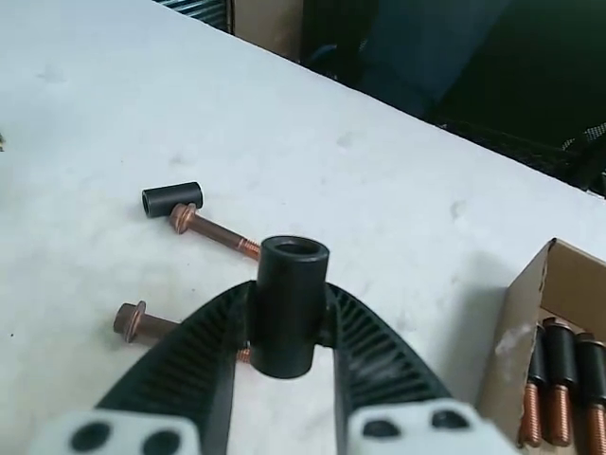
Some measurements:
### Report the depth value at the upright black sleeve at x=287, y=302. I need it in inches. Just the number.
4.7

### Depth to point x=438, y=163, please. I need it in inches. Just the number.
14.9

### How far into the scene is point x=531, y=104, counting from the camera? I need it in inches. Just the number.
17.1

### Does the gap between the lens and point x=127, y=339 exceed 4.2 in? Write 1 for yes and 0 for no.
1

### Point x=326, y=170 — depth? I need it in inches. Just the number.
13.4

